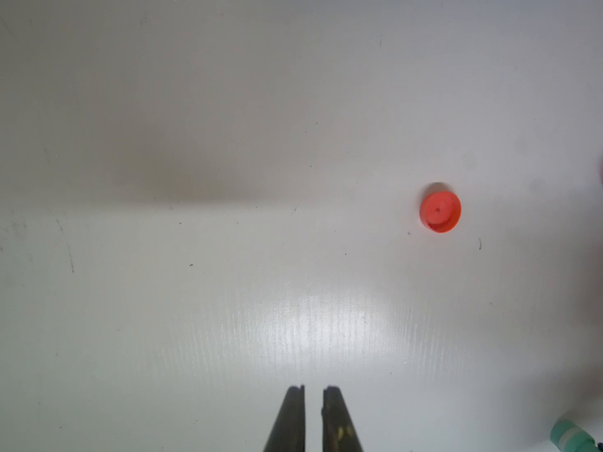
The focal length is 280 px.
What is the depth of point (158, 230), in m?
0.170
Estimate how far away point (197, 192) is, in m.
0.168
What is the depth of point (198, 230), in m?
0.173
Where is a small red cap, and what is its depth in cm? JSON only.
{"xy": [440, 209], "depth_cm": 18.9}
